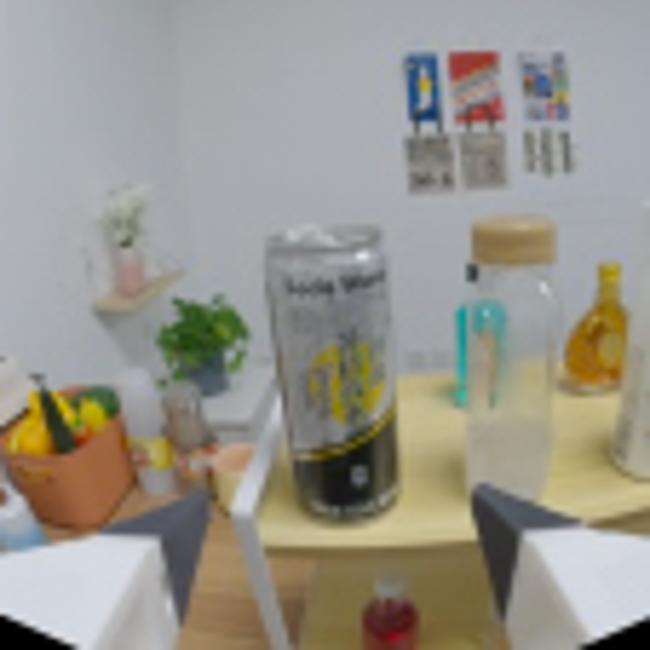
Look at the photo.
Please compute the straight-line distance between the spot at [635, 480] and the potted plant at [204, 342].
132.1 cm
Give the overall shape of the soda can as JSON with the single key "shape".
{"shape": "cylindrical"}
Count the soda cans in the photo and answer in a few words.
One soda can
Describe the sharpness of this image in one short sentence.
The image is blurry and low in resolution, so fine print is hard to read.
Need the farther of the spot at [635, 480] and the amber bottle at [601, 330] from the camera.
the amber bottle
